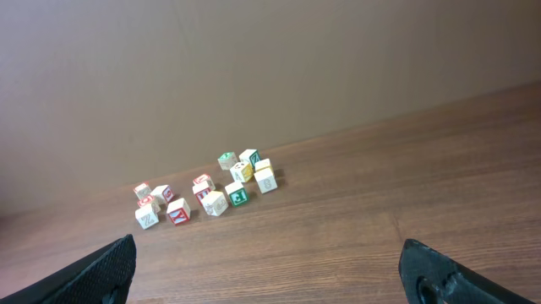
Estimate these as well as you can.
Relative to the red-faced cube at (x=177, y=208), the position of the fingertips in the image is lower.
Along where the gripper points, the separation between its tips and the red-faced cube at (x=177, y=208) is 321 mm.
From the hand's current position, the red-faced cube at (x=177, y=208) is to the left.
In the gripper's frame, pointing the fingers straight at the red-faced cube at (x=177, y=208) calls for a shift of 159 mm left and 217 mm down.
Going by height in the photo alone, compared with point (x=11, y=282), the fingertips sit higher.
